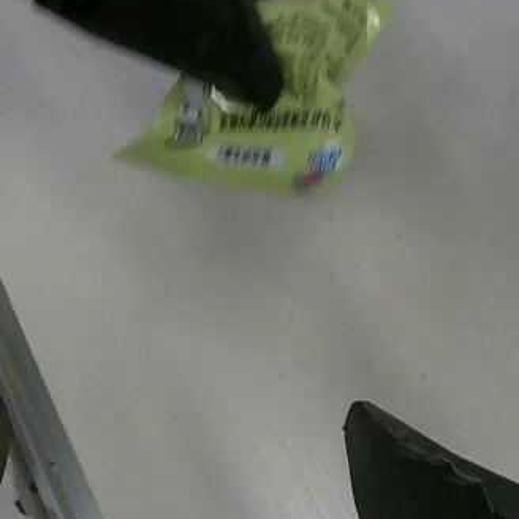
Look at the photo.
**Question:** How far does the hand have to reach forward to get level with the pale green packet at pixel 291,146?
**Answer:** 94 millimetres

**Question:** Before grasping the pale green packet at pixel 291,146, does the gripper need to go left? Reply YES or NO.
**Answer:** NO

